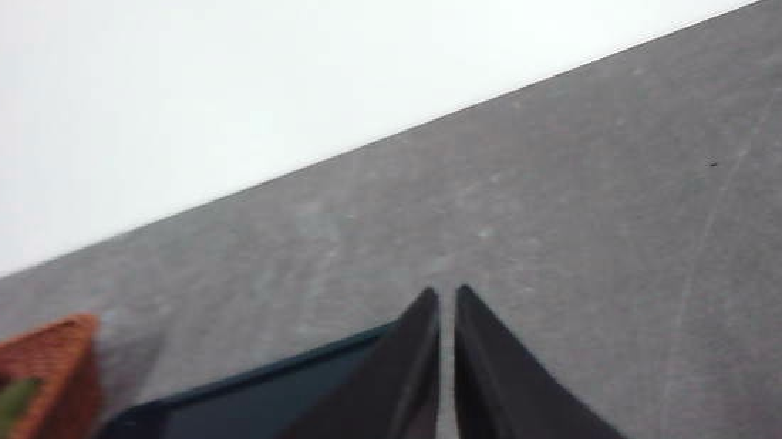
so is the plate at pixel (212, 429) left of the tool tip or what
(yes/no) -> Yes.
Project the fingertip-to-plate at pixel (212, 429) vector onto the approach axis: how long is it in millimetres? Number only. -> 240
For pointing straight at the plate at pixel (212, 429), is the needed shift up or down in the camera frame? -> down
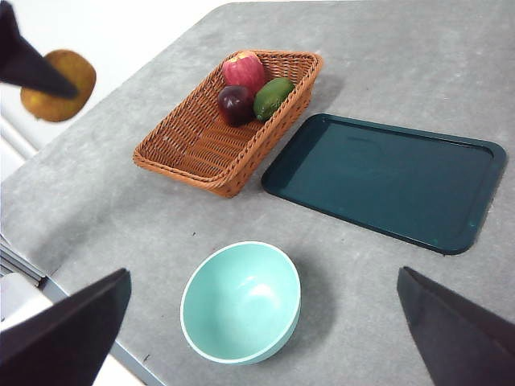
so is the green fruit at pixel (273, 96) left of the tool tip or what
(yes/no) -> No.
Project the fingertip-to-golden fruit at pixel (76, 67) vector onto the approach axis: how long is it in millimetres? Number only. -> 221
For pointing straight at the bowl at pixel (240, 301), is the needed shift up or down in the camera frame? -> down
